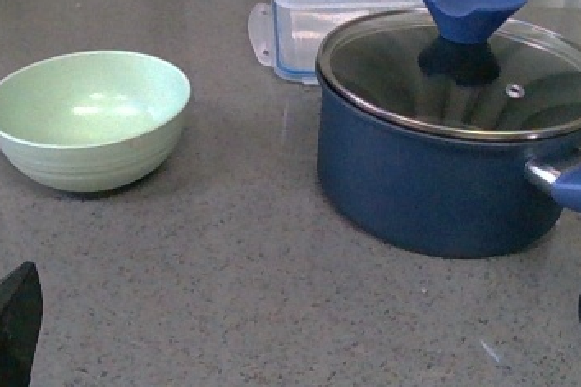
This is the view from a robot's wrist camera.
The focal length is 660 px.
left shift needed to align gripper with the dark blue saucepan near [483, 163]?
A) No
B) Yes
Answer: A) No
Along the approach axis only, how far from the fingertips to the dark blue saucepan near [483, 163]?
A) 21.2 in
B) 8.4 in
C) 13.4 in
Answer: B) 8.4 in
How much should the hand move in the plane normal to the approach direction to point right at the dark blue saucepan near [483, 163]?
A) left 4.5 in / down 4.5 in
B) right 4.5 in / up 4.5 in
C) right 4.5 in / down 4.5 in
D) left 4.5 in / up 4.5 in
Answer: C) right 4.5 in / down 4.5 in
